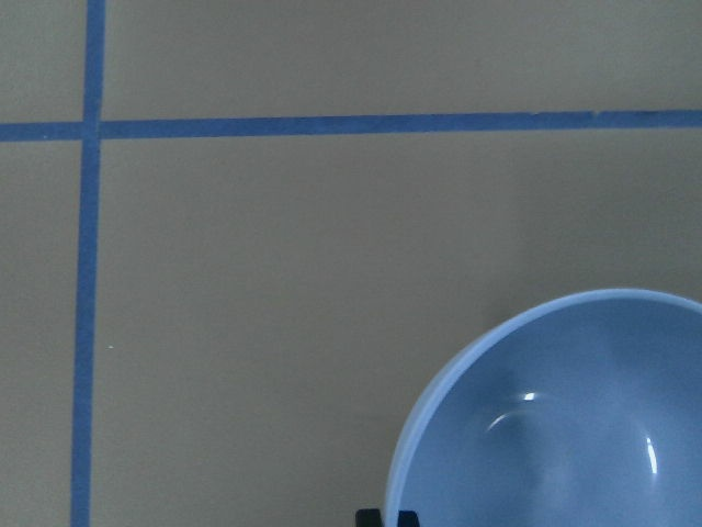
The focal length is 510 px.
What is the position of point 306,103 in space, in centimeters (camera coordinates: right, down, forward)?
(-2.4, -8.6, 27.0)

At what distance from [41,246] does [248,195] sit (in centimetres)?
11.1

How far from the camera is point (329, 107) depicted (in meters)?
0.270

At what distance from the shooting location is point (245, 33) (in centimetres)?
27.2

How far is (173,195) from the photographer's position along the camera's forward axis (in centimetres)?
26.7

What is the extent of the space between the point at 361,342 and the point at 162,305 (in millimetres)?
104

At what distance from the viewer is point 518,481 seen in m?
0.218

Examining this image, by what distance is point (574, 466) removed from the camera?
215 millimetres

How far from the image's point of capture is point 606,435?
0.212 m

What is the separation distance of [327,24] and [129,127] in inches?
4.66

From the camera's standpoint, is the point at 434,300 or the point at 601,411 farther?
the point at 434,300

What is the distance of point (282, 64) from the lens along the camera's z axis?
27.1 centimetres

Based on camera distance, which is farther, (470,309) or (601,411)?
(470,309)

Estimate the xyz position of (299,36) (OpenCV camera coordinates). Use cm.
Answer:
(-2.7, -12.2, 27.2)

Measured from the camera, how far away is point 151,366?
261 mm

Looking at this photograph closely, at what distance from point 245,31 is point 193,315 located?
0.503 feet

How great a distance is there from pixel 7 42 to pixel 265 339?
212mm

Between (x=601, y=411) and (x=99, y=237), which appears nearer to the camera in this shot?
(x=601, y=411)

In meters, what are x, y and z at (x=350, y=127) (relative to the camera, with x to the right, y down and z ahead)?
(0.000, -0.073, 0.269)

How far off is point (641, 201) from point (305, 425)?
0.693ft

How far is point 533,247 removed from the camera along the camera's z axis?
10.49 inches
